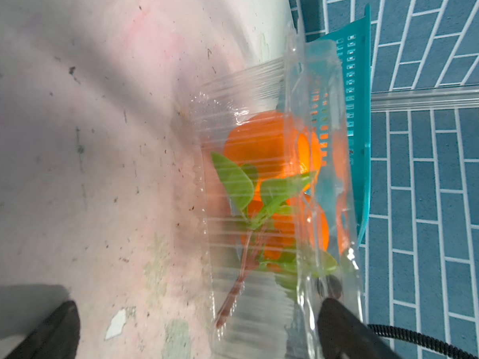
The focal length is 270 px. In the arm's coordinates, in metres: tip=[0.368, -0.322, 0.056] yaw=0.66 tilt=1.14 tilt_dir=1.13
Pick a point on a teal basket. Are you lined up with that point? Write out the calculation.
Teal basket: pixel (352, 37)
Going straight down, the gripper lands at: (116, 276)
Gap right in the image ≈ 0.305 m
Gap up in the image ≈ 0.173 m
Image right, in the arm's axes = (cos(yaw), sin(yaw)) = (cos(0.66), sin(0.66)) = (0.790, 0.613)
Image up, in the arm's axes = (-sin(yaw), cos(yaw)) = (-0.613, 0.790)
Move = gap right × image right + gap up × image up = 0.305 × (0.790, 0.613) + 0.173 × (-0.613, 0.790) = (0.135, 0.324) m
Goal = tip + move = (0.368, -0.322) + (0.135, 0.324) = (0.503, 0.002) m
Length of the move = √(0.135² + 0.324²) = 0.351 m
Lined up (within 0.02 m)? 0.351 ≥ 0.02, so no
